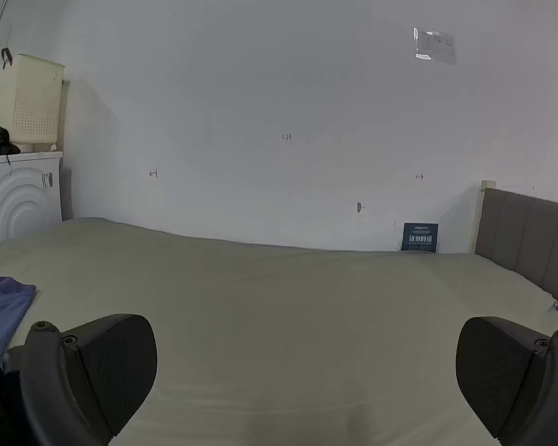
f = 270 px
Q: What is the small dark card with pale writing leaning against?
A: The white wall.
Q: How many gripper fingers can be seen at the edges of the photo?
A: There are two gripper fingers.
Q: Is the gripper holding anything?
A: No, it looks empty.
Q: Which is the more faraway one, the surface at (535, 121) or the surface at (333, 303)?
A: The surface at (535, 121).
